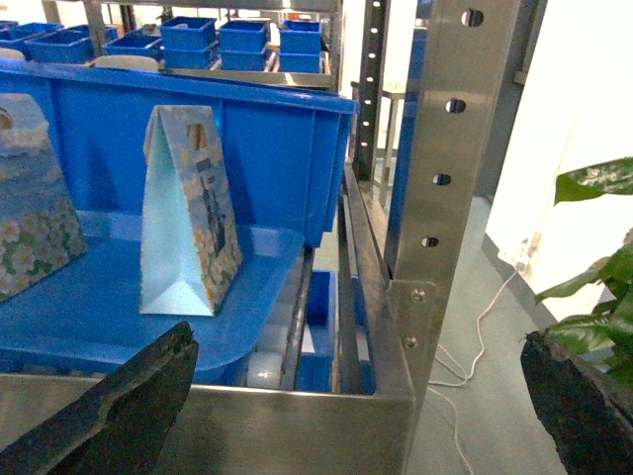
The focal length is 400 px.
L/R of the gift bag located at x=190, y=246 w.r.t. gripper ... left
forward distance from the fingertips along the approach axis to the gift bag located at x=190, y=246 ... 170 mm
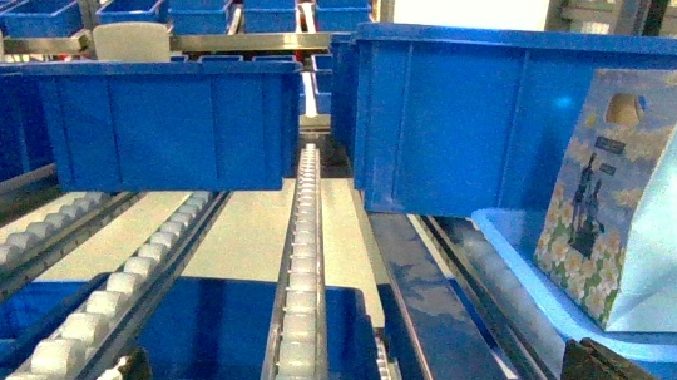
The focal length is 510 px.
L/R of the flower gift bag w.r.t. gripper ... right
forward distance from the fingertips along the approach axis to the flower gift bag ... 179 mm
